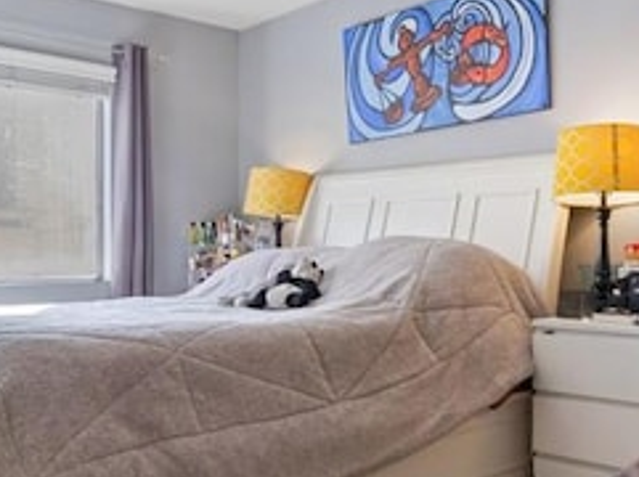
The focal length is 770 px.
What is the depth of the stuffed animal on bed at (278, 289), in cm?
285.8
